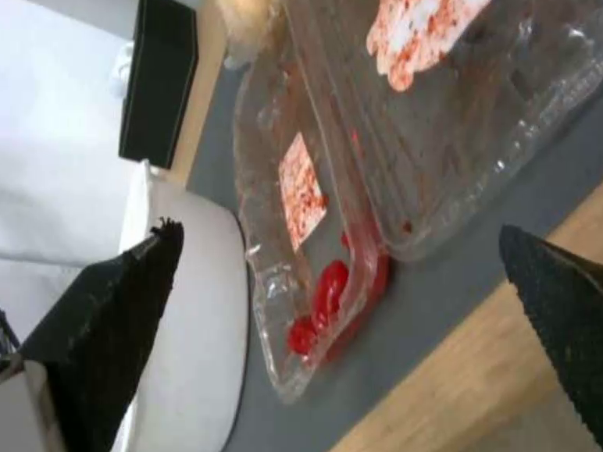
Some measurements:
### Which is the more distant of the spot at pixel (253,11) and the spot at pixel (420,94)?
the spot at pixel (253,11)

### Find the depth of the spot at pixel (18,26). Use mm.
about 664 mm

### Distance between the spot at pixel (426,290) and the spot at pixel (31,106) please
Use mm.
about 841 mm

### dist the spot at pixel (558,46) to the spot at pixel (420,94)? Use mm.
about 53 mm

### How much deeper does the spot at pixel (31,106) sit in the image than the spot at pixel (558,46)? Use mm.
about 618 mm

### Given the spot at pixel (229,133) and the spot at pixel (426,290), return the one farther from the camera.
the spot at pixel (229,133)

### Taking depth into account, what's the distance between the spot at pixel (229,133) and the spot at pixel (253,11)? Use mm.
about 146 mm

